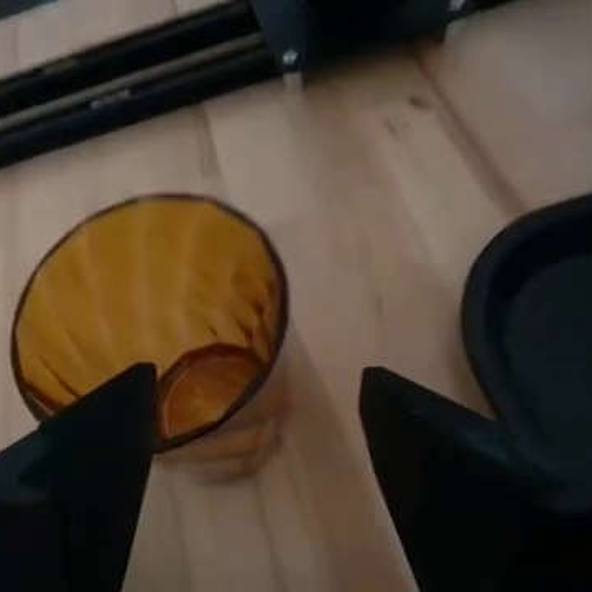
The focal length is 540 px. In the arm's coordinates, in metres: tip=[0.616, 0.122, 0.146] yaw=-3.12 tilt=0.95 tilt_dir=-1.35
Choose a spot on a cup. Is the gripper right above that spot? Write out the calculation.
Cup: pixel (148, 321)
Going straight down, the gripper lands at: (337, 524)
Gap right in the picture ≈ -0.062 m
Gap up in the picture ≈ 0.070 m
Picture right, in the arm's axes = (cos(yaw), sin(yaw)) = (cos(-3.12), sin(-3.12)) = (-1.000, -0.022)
Picture up, in the arm's axes = (-sin(yaw), cos(yaw)) = (0.022, -1.000)
Move = gap right * picture right + gap up * picture up = -0.062 * (-1.000, -0.022) + 0.070 * (0.022, -1.000) = (0.064, -0.069) m
Goal = tip + move = (0.616, 0.122) + (0.064, -0.069) = (0.680, 0.053) m
Distance to move = sqrt(0.064^2 + (-0.069)^2) = 0.094 m
Lined up (within 0.02 m)? 0.094 >= 0.02, so no
